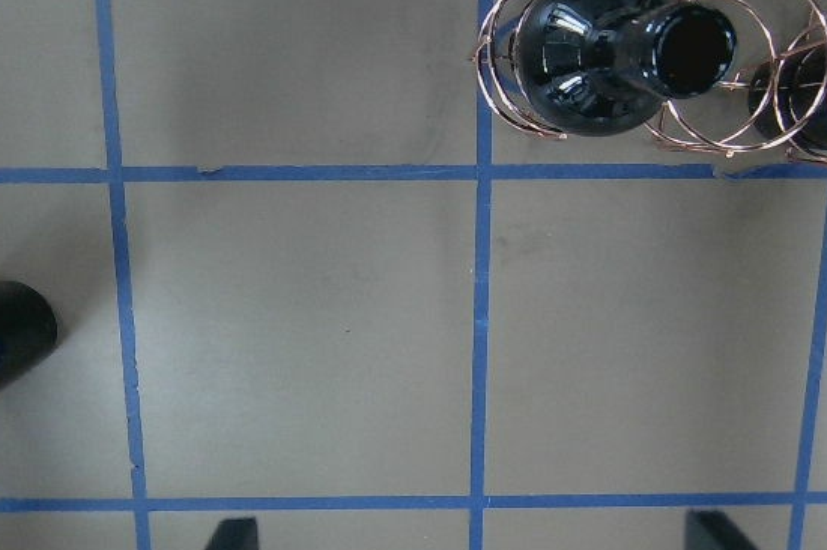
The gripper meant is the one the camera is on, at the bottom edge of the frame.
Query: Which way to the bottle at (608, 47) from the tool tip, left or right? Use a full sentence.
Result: The bottle at (608, 47) is positioned to the gripper's right.
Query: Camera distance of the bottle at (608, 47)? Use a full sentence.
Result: The camera is separated from the bottle at (608, 47) by 10.0 in.
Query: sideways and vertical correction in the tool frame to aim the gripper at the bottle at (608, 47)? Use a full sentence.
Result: In the gripper's frame, pointing the fingers straight at the bottle at (608, 47) calls for a shift of 2.3 in right and 5.2 in up.
